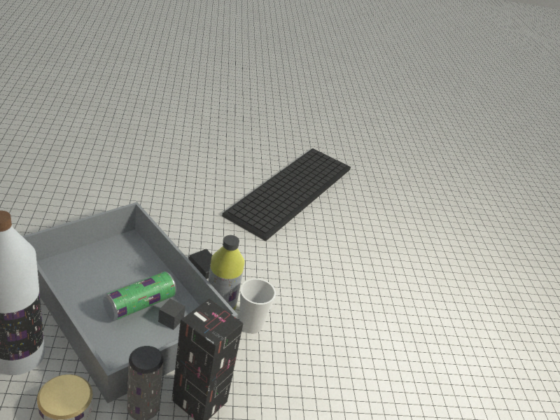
[INFO] spatial distance the can at pixel (144, 382) to the box at pixel (205, 360) (m): 0.10
[INFO] the bottle at pixel (227, 270) depth value (m): 1.14
[INFO] the can at pixel (144, 382) camera distance (m): 0.93
